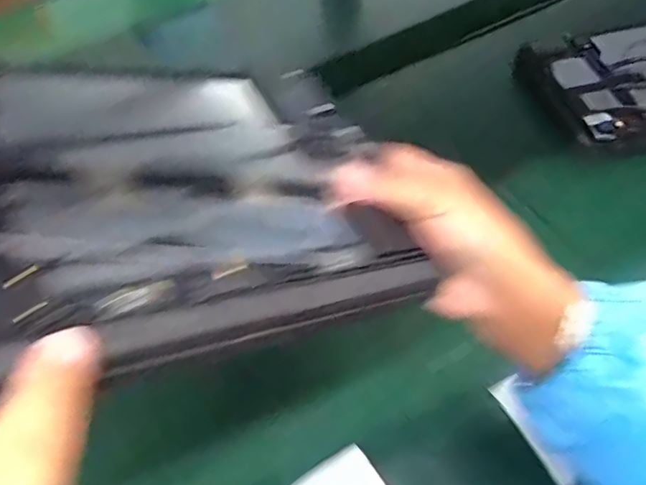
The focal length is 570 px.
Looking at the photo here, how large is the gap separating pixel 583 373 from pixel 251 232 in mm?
164

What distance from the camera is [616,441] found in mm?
264

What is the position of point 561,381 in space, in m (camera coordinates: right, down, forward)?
(0.113, 0.066, 0.273)

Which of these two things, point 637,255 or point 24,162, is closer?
point 24,162

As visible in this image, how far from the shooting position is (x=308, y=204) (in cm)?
26.9

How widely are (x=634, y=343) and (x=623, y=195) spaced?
0.316 meters

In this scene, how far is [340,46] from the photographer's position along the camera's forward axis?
105.8cm

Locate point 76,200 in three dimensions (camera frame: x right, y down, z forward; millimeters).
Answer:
(-96, -16, 223)

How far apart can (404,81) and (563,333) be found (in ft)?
1.739

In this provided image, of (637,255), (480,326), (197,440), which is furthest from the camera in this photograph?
(637,255)

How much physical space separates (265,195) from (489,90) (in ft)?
1.477

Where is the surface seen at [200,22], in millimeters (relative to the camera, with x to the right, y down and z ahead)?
(-257, -458, 1206)

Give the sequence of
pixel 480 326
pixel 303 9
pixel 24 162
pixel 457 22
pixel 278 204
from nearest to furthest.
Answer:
pixel 24 162, pixel 278 204, pixel 480 326, pixel 457 22, pixel 303 9

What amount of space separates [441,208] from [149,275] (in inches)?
5.41

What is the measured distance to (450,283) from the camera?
0.285 meters

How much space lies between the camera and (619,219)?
0.547 metres

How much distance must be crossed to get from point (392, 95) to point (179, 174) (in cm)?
55.4

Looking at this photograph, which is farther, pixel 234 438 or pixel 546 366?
pixel 234 438

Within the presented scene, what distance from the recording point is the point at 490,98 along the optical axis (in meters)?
0.636

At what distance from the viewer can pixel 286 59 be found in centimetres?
114.9

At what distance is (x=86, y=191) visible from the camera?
0.745 feet

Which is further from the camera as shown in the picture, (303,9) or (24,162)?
(303,9)

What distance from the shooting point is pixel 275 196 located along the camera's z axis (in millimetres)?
265
